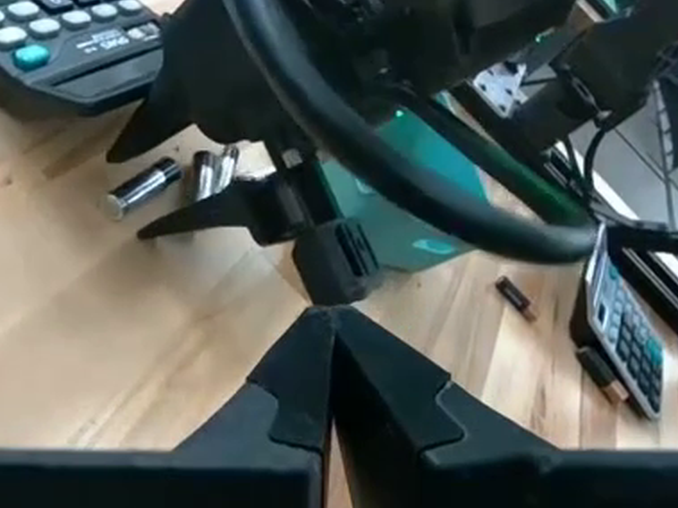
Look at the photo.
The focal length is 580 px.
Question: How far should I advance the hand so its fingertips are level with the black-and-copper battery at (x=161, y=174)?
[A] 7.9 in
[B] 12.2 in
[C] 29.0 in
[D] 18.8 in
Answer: [A] 7.9 in

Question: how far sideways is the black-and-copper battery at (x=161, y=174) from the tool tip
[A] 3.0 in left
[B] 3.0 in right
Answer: [A] 3.0 in left

